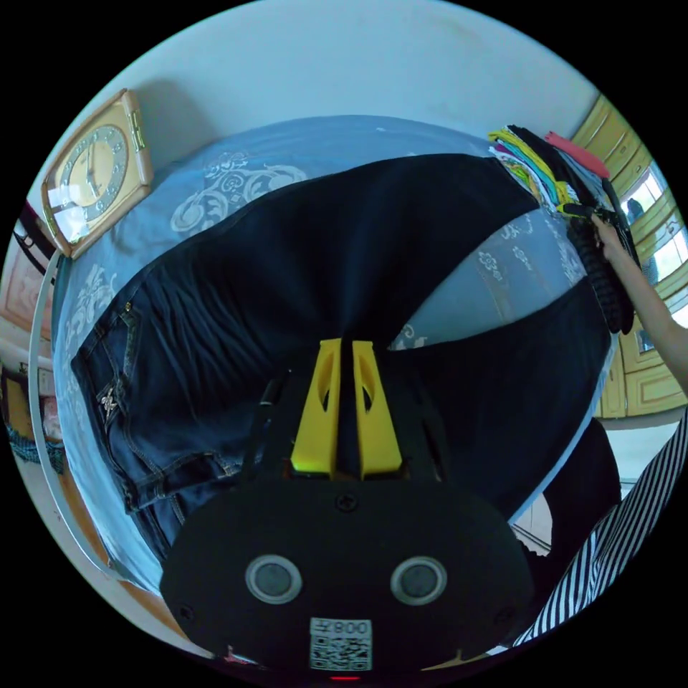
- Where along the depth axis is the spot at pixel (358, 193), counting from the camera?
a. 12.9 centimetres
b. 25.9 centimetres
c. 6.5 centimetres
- b. 25.9 centimetres
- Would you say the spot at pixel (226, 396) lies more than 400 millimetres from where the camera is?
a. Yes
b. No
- b. No
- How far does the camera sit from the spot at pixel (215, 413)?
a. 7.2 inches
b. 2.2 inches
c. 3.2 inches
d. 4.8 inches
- a. 7.2 inches
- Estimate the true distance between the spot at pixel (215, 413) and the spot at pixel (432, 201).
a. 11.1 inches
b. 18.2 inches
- b. 18.2 inches
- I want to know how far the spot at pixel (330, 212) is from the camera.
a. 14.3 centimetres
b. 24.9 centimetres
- b. 24.9 centimetres
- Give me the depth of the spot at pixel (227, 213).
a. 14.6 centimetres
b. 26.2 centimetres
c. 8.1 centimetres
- b. 26.2 centimetres
